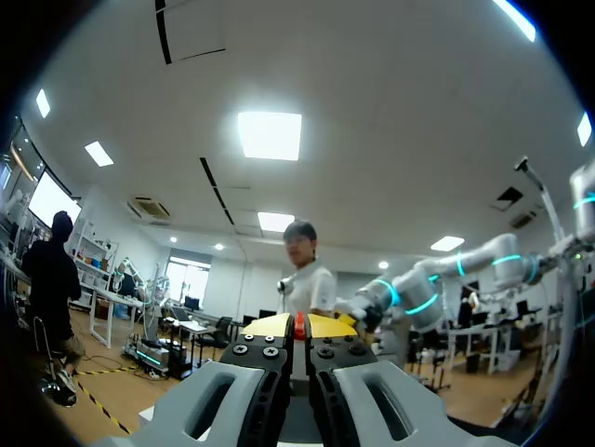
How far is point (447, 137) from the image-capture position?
1.405 m

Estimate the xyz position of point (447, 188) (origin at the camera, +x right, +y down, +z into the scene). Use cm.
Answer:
(195.4, -56.0, 207.7)

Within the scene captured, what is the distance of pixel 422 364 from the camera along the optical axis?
274.2 centimetres

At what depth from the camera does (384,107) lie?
132.9 cm

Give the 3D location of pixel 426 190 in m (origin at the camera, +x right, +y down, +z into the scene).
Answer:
(1.640, -0.526, 2.196)

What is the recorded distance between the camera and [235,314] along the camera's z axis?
14.563ft

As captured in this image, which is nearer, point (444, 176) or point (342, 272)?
point (444, 176)

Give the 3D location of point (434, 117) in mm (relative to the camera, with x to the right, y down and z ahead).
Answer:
(1202, -1020, 1268)

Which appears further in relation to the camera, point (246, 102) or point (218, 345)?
point (218, 345)

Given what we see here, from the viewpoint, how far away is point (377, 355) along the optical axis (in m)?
1.419

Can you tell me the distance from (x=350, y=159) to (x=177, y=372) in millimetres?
3289

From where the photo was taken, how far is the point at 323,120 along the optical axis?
1553 millimetres

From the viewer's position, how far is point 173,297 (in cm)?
454.7

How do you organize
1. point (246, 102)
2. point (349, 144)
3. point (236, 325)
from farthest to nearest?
point (236, 325) → point (349, 144) → point (246, 102)

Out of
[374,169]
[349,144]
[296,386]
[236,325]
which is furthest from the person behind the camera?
[236,325]

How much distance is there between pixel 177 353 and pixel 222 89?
2.964 metres

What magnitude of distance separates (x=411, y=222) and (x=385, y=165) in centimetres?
146.7

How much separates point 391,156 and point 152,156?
2921mm

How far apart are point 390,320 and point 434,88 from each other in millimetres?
2535

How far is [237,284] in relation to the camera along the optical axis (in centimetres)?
472.4

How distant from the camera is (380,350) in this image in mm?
1509

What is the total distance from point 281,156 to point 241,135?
0.453m

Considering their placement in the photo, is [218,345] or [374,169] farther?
[218,345]
